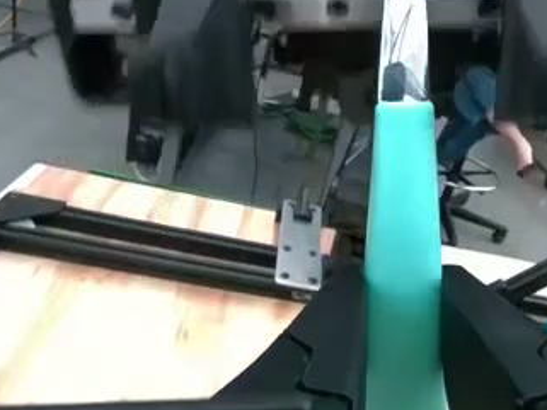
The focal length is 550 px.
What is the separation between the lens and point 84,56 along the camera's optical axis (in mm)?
167

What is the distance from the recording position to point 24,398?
0.432 meters

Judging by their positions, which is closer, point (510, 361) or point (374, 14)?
point (510, 361)

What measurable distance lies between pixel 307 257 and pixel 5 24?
158.81 inches

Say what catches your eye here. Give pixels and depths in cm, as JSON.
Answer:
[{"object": "turquoise handle", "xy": [401, 225], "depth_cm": 10.0}]

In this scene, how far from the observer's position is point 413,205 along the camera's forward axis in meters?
0.101

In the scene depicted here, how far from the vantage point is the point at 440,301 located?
9.3cm

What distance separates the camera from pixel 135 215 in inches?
26.43

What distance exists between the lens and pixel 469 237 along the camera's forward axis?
2574 millimetres

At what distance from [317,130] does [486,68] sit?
113.32 inches

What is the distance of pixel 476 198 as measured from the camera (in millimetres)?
2996

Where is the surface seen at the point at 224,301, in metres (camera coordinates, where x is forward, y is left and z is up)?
(0.570, 0.048, -0.098)

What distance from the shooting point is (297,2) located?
0.150 meters

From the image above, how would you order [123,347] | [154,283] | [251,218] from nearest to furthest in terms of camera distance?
[123,347], [154,283], [251,218]

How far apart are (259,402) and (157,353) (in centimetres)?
48.1

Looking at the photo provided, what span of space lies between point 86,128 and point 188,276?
2.479m

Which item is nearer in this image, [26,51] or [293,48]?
[293,48]

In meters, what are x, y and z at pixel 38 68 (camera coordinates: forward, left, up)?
(3.443, 1.365, 0.804)
